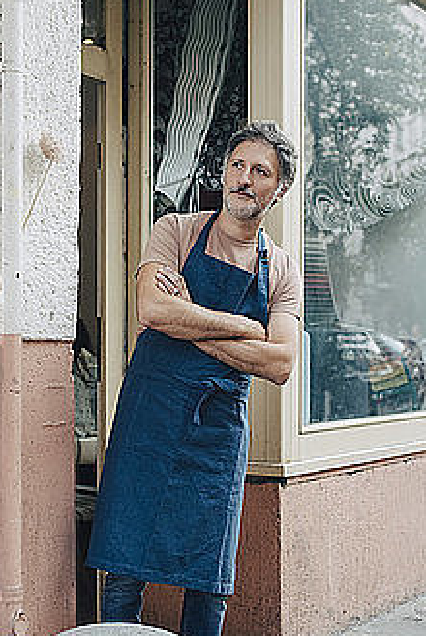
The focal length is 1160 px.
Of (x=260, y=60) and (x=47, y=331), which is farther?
(x=260, y=60)

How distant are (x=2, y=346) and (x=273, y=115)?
7.00ft

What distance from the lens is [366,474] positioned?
5832mm

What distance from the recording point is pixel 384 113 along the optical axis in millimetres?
6413

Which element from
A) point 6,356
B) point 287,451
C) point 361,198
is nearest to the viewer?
point 6,356

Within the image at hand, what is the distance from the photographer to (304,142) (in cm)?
550

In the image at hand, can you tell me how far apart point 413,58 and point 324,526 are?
283 cm

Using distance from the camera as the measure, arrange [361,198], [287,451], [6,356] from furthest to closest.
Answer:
[361,198], [287,451], [6,356]

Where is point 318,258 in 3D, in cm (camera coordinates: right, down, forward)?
(51, -29, 566)

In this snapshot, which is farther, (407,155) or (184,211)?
(407,155)

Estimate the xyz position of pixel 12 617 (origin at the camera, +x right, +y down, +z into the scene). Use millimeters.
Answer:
(-624, 934, 3555)

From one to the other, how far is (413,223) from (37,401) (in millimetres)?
3571

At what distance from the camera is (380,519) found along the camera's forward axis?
234 inches

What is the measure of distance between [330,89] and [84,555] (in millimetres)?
2610

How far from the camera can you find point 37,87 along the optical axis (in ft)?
12.4

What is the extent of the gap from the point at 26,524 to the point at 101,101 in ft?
8.24

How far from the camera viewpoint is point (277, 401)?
203 inches

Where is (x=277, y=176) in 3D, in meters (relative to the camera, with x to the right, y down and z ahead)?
(0.23, -0.49, 4.07)

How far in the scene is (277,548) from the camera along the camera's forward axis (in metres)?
5.07

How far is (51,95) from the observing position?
3.82m

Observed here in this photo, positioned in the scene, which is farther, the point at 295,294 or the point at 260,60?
the point at 260,60

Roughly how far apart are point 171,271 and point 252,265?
327mm

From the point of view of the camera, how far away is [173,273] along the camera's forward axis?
13.1 feet
